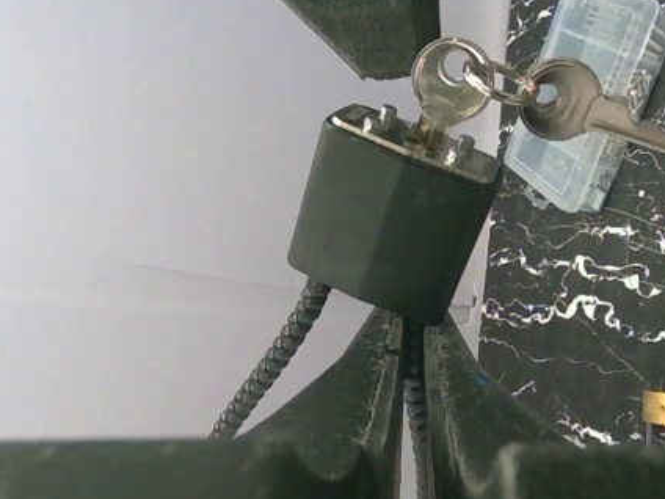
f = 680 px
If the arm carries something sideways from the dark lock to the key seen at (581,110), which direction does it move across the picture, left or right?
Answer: right
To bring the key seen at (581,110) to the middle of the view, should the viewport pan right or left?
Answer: right
